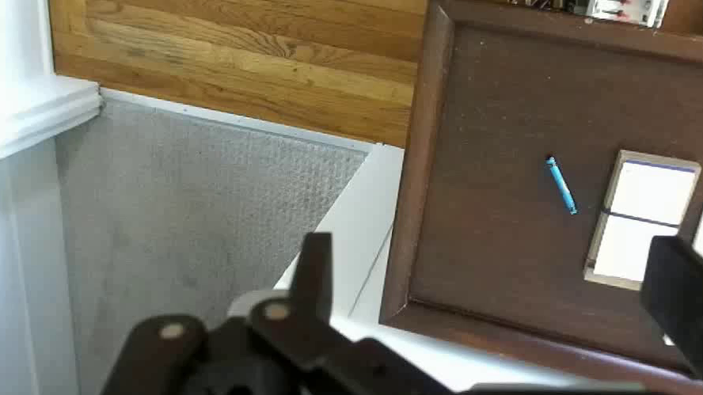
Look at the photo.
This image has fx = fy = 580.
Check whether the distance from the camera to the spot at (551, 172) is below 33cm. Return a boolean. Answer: false
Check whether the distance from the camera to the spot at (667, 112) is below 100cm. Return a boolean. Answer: true
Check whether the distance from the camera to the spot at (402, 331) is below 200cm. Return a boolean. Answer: true
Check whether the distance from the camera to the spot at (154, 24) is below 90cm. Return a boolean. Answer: false
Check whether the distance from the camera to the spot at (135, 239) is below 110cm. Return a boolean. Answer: false
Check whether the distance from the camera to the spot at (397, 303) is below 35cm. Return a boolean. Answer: false
